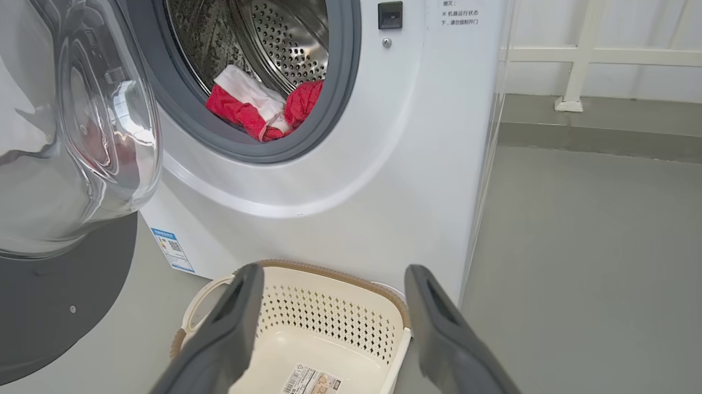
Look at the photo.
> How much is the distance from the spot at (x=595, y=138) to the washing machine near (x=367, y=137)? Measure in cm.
79.1 cm
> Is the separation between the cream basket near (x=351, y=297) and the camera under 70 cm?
yes
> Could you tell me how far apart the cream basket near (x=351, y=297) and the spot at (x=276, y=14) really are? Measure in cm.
51.4 cm
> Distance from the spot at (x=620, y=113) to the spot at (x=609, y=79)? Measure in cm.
12.4 cm
